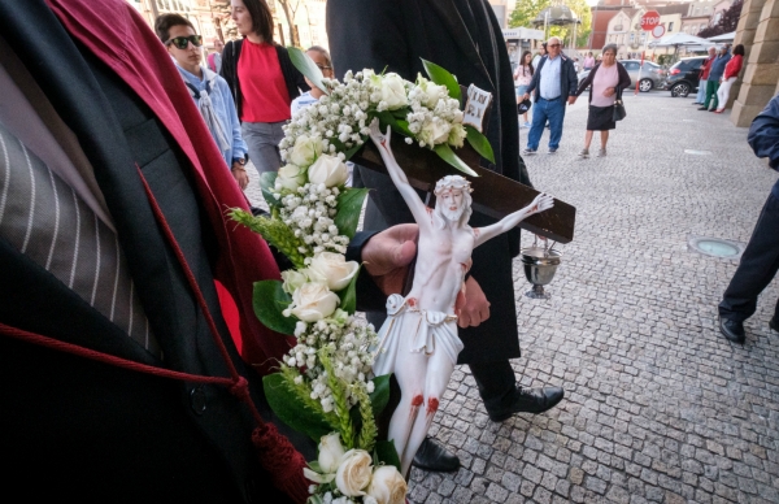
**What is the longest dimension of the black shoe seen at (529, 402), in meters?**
About 0.251 meters

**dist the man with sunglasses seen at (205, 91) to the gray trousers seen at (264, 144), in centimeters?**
About 59.3 centimeters

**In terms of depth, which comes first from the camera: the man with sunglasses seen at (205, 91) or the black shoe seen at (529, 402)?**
The black shoe

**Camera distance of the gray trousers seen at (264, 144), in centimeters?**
About 281.0 centimeters

